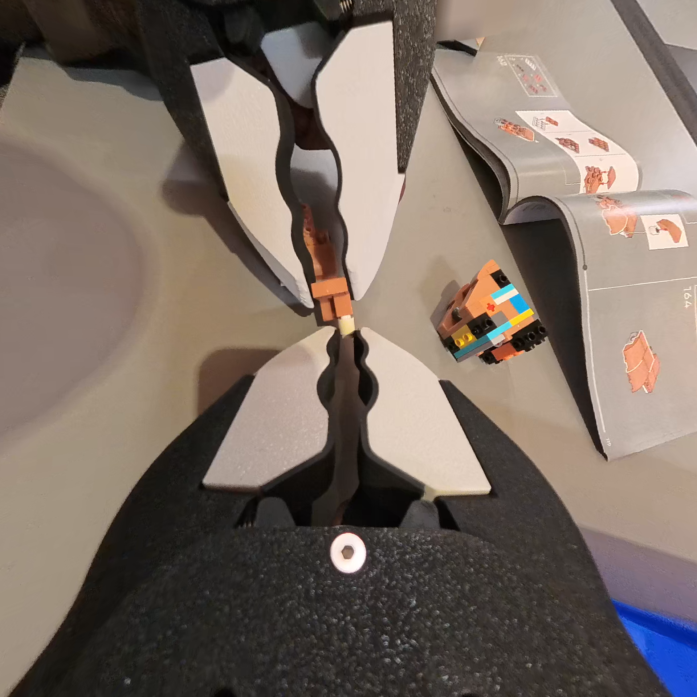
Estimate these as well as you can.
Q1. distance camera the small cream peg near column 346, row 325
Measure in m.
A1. 0.140

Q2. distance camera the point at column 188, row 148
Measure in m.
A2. 0.187

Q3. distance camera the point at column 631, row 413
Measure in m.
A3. 0.174

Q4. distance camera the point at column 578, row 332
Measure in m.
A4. 0.194

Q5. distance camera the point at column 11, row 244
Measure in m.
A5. 0.149

